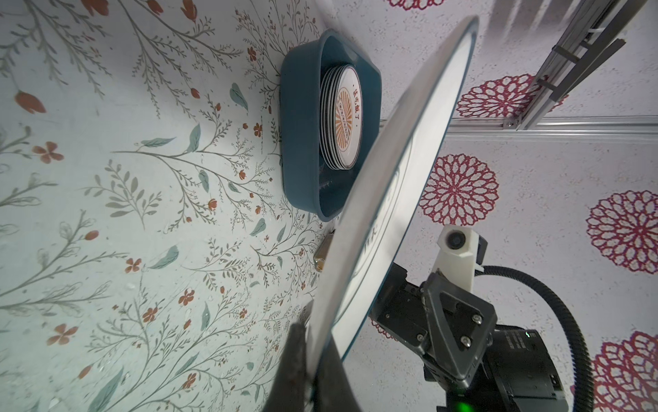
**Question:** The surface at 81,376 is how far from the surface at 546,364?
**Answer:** 40.5 cm

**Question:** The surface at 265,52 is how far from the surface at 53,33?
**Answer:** 20.6 cm

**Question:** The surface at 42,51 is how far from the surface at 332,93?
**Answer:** 32.9 cm

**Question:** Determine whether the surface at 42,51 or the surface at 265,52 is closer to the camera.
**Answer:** the surface at 42,51

